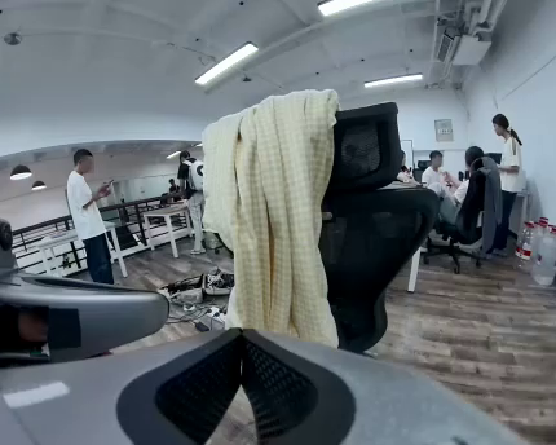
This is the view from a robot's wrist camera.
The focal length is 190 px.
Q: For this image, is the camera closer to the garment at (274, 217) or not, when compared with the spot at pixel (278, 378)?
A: No
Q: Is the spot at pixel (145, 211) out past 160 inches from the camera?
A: No
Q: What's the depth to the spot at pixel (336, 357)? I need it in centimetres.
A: 7.0 centimetres
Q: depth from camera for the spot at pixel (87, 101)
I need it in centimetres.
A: 190.9 centimetres
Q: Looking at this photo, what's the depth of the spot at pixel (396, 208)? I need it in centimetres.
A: 32.3 centimetres
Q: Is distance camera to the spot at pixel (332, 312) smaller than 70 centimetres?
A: Yes
